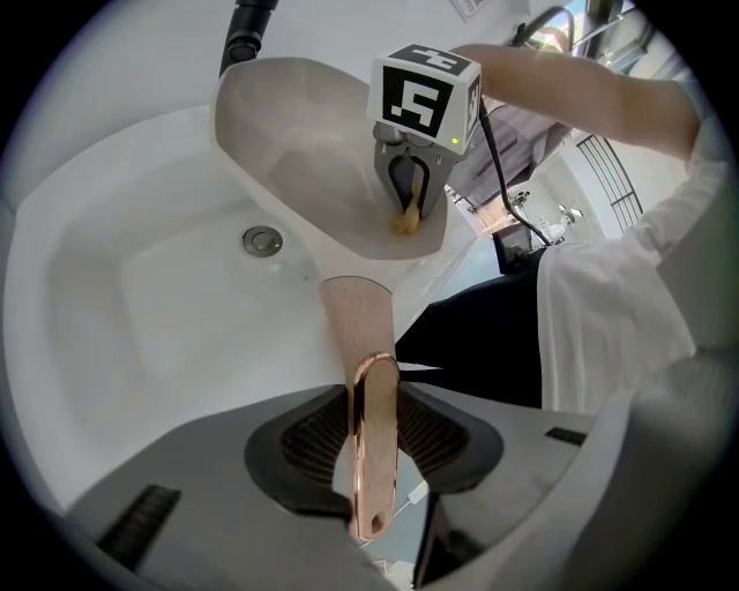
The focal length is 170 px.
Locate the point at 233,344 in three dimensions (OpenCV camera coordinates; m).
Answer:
(-0.155, 0.055, 0.164)

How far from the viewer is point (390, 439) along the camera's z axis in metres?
0.091

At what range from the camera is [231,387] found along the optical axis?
14.8 centimetres

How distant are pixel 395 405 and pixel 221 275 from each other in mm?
238

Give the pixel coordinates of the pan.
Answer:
(311, 151)

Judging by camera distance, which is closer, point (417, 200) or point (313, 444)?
point (313, 444)

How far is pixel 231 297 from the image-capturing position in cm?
17.8

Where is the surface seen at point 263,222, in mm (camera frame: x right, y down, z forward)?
(-157, -109, 222)

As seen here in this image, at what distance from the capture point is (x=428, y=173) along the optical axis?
174mm

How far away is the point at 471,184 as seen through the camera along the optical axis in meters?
0.602

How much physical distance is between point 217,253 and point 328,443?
24.8 centimetres

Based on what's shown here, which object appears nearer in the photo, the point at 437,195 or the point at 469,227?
the point at 437,195

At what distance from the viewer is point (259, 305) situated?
7.46 inches

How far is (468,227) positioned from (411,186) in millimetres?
190

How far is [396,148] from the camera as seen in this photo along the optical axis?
0.539 feet

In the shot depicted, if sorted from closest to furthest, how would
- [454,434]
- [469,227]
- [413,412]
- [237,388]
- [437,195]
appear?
[454,434]
[413,412]
[237,388]
[437,195]
[469,227]

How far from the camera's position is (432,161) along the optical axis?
158 millimetres

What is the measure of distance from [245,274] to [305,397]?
190 millimetres
